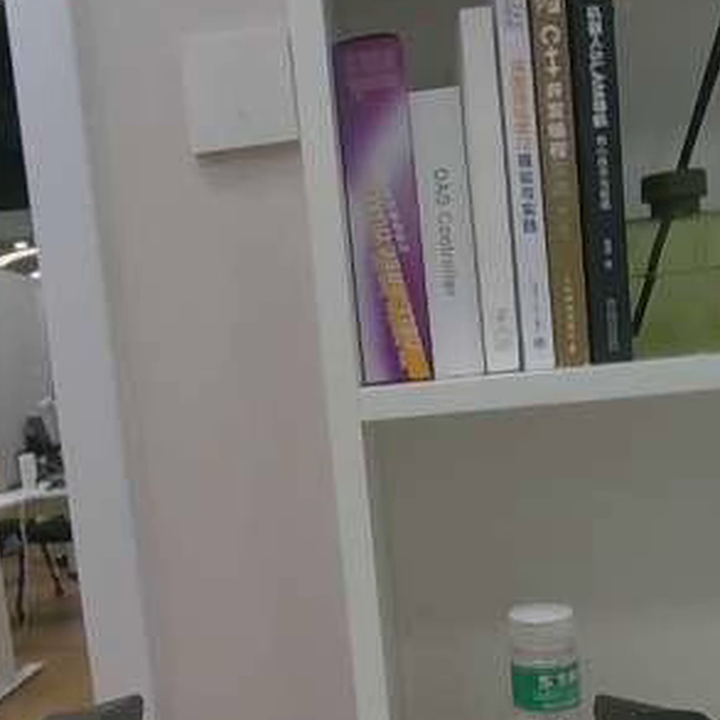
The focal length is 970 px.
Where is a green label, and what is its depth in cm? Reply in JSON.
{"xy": [544, 686], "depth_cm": 56.5}
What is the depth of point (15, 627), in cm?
468.3
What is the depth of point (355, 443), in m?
0.539
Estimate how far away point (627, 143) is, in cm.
73.0
